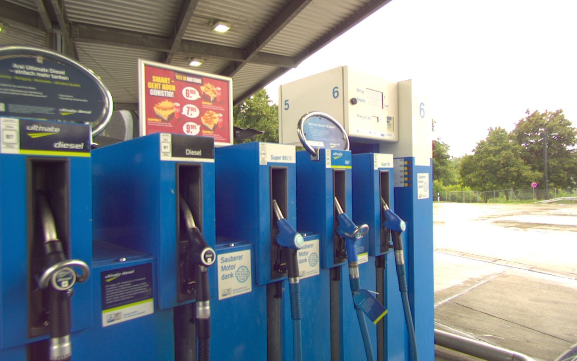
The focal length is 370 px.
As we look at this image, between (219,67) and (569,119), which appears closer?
(219,67)

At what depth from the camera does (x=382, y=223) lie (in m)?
15.7

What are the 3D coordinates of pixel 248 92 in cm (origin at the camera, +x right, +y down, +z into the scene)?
(-17, -36, 156)

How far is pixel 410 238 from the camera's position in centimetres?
1090

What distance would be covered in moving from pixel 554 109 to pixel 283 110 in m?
66.2

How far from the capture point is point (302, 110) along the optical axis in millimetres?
2145

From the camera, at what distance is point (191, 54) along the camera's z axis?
1517mm

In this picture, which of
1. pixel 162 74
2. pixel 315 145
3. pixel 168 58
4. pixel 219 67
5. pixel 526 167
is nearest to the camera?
pixel 162 74

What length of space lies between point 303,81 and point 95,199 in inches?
55.6

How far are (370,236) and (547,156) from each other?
5105cm

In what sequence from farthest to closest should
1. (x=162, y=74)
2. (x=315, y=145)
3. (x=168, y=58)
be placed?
(x=315, y=145) → (x=168, y=58) → (x=162, y=74)

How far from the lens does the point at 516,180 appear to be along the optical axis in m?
51.8

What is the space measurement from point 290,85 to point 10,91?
15168 millimetres

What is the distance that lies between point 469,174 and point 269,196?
6397cm

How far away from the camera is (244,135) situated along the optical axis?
165 cm

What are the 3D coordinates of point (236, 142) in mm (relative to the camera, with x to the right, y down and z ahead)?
(-231, -163, 1626)

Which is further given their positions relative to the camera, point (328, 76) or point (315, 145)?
point (328, 76)

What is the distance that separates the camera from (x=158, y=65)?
1.45m

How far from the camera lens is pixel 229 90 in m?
1.59

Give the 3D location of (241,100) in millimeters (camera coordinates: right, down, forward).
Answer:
(-203, -327, 1568)

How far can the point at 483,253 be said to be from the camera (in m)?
8.66

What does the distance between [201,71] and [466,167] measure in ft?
203

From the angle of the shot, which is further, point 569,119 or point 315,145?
point 569,119
